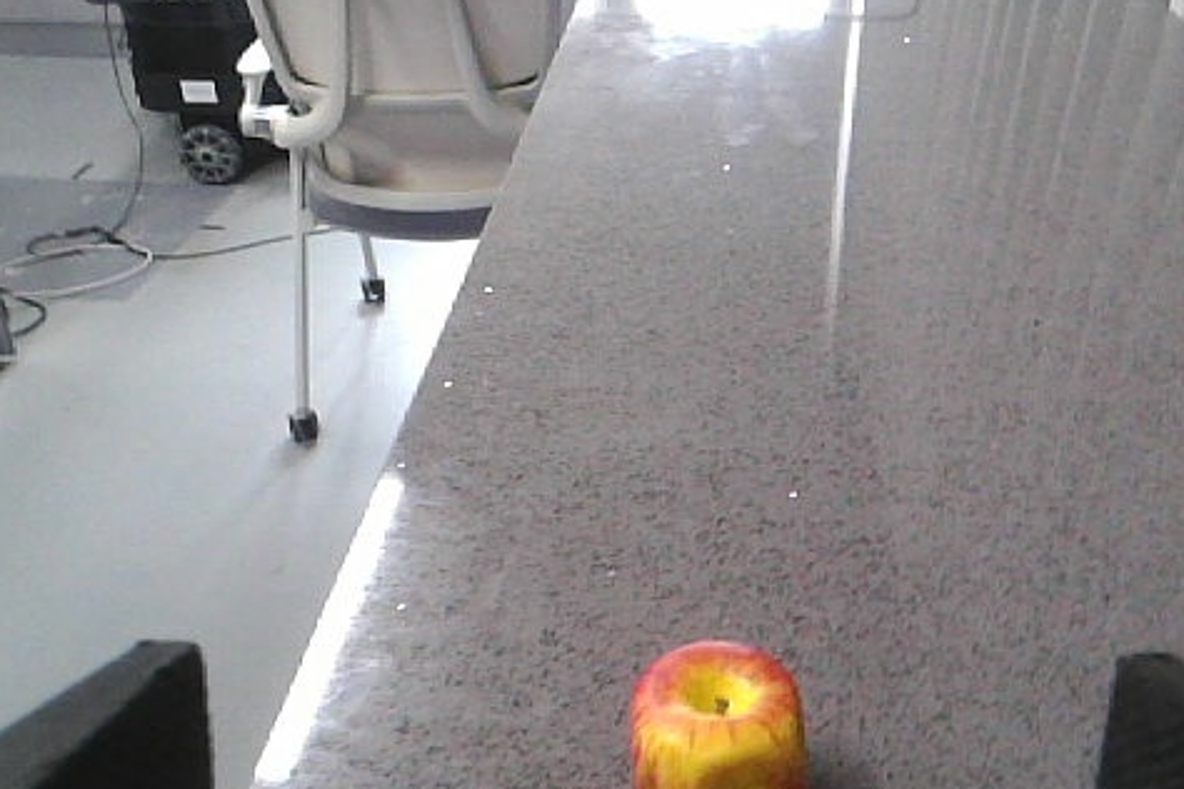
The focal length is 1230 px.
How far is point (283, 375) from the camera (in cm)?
237.6
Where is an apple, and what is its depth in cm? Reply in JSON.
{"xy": [715, 710], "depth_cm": 43.4}
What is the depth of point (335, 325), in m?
2.53
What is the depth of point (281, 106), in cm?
199.8
